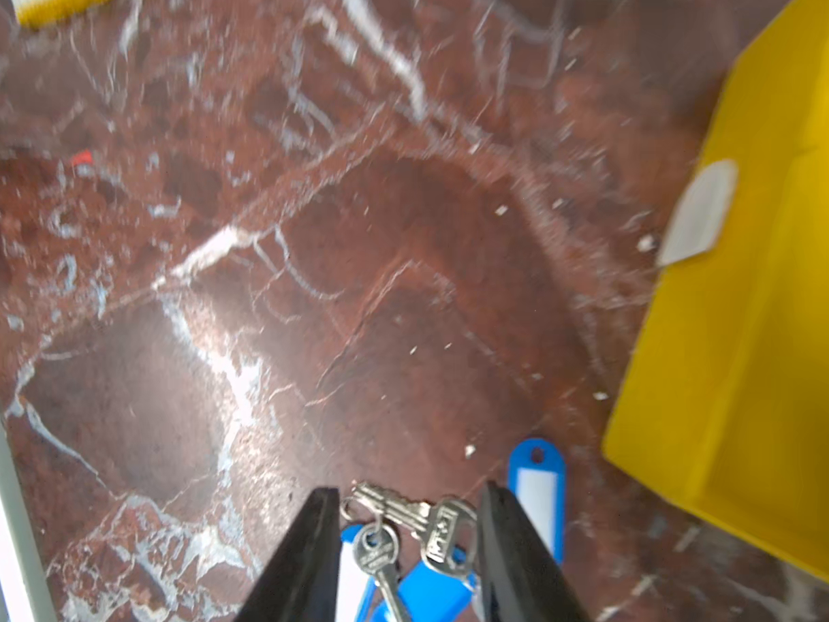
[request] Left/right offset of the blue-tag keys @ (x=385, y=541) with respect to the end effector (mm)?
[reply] 10 mm to the left
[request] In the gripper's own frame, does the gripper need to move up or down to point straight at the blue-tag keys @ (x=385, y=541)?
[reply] down
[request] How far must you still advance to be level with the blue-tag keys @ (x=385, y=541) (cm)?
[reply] roughly 5.4 cm
